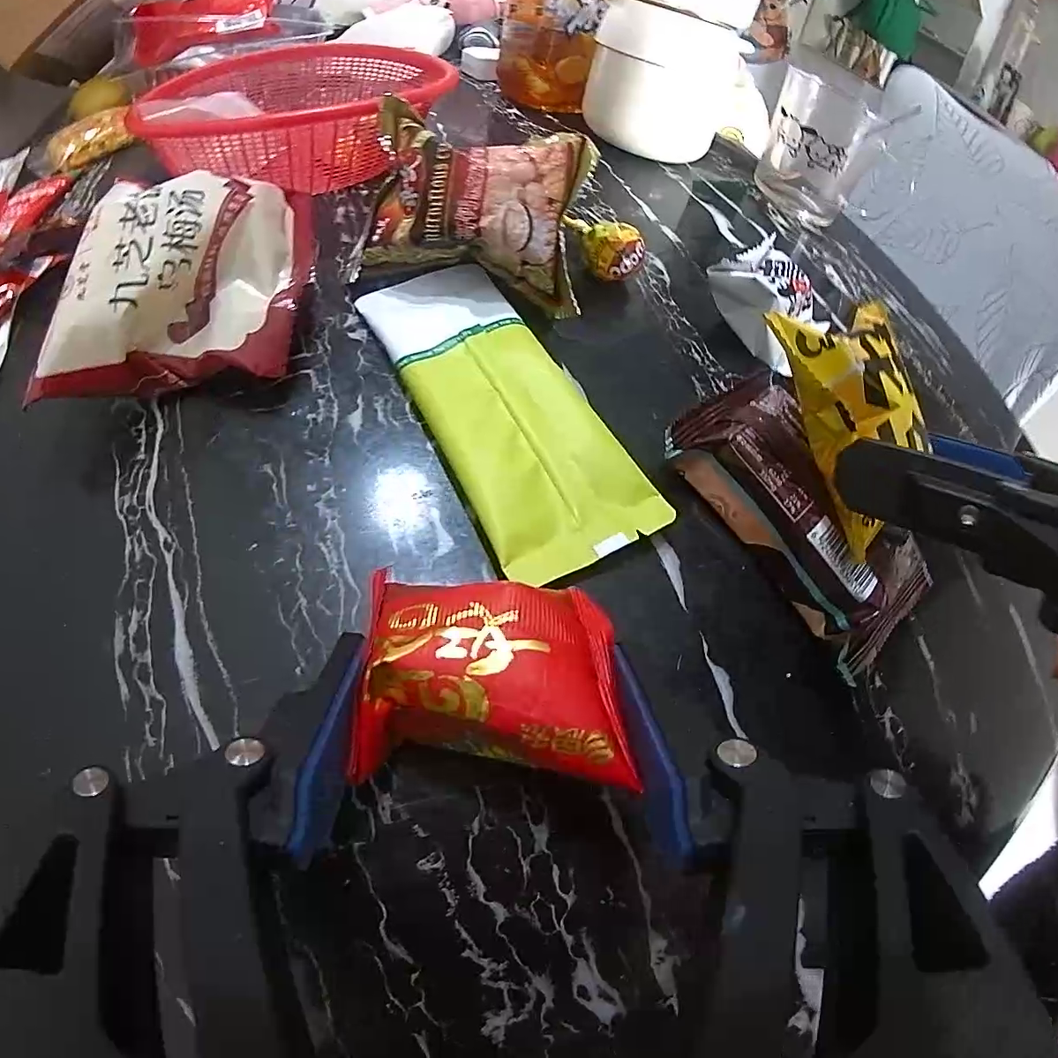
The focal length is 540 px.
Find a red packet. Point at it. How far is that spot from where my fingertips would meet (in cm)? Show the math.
Where the fingertips would meet: at (483, 649), depth ≈ 13.1 cm
Red packet: at (498, 669), depth ≈ 9.1 cm
Ahead = object depth - fingertip depth = 9.1 - 13.1 = -4.0 cm
Right of the fingertips ≈ 0.3 cm
Down from the fingertips ≈ -0.7 cm
Distance = sqrt(ahead^2 + right^2 + down^2) = sqrt((-4.0)^2 + 0.3^2 + (-0.7)^2) = 4.1 cm
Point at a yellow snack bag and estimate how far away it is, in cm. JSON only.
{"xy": [851, 382], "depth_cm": 11.8}
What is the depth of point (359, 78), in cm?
26.1
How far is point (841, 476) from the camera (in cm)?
11.5
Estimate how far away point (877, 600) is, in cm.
12.7
